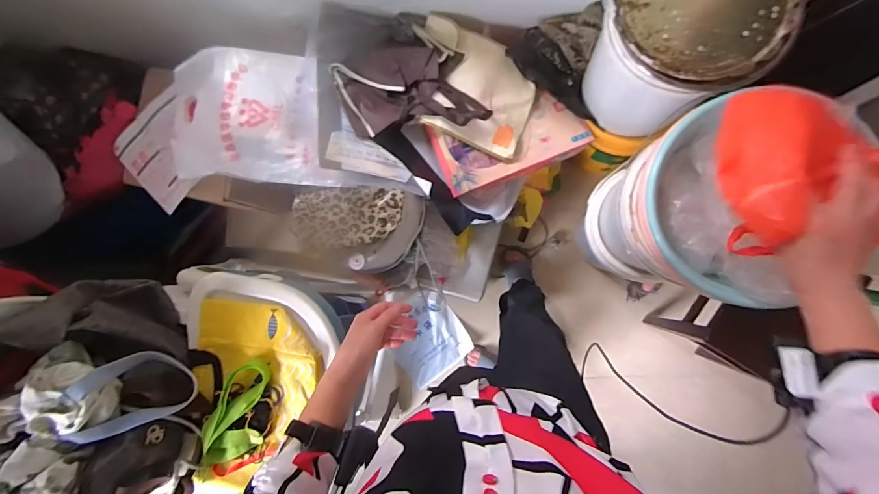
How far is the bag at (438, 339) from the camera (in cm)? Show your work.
Edges: (425, 289), (425, 390)
True size ~ 37.6 cm
Size in the image = 390 - 289 = 101 px
Focal length ~ 390 px
Depth = focal length * true size / size in the image = 390 * 37.6 / 101 = 145.2 cm
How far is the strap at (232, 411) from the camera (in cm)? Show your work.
Edges: (241, 366), (230, 461)
True size ~ 17.1 cm
Size in the image = sqrt((241 - 230)**2 + (461 - 366)**2) = 96 px
Depth = focal length * true size / size in the image = 390 * 17.1 / 96 = 69.5 cm
